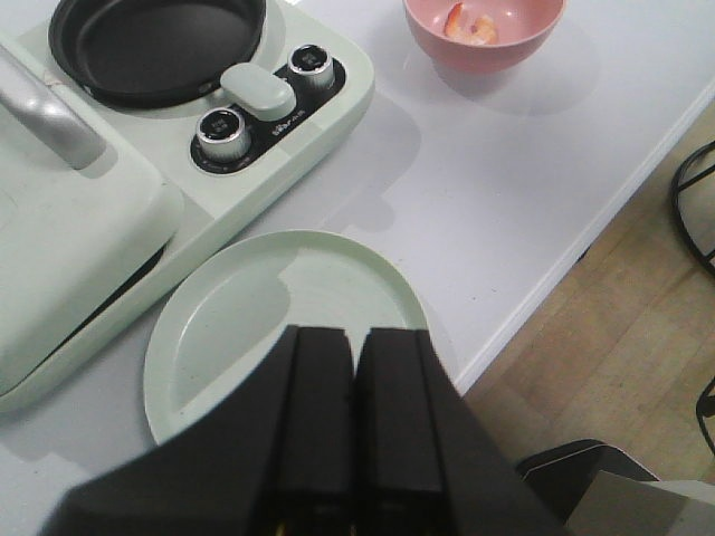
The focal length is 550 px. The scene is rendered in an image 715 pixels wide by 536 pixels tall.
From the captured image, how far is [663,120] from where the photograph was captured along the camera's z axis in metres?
0.458

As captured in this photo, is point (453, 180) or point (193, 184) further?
point (453, 180)

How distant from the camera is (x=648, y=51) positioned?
0.496m

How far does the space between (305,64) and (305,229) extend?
119 millimetres

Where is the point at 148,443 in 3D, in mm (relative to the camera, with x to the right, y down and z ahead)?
(-132, 126, 347)

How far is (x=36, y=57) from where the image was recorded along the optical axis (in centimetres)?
42.9

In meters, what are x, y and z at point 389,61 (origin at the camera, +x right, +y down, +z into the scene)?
(0.028, -0.166, 0.503)

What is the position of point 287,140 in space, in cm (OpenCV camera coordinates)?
(-5.0, -7.2, 38.5)

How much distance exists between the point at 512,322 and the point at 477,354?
33 mm

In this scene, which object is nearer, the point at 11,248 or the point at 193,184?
the point at 11,248

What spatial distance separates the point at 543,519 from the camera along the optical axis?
0.066 m

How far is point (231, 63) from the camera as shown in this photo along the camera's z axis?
405 millimetres

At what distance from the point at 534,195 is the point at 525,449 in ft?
2.753

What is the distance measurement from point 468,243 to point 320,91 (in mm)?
158

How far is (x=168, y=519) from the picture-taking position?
0.060m

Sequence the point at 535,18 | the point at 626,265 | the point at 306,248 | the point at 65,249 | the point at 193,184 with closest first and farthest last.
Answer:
the point at 65,249
the point at 193,184
the point at 306,248
the point at 535,18
the point at 626,265

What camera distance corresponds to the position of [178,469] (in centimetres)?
6.8

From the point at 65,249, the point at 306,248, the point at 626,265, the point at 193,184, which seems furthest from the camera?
the point at 626,265

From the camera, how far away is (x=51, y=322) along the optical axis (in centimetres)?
29.7

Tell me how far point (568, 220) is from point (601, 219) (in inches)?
0.96

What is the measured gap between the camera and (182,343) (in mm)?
370

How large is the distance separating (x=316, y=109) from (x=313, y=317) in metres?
0.150

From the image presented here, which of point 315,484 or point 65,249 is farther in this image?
point 65,249
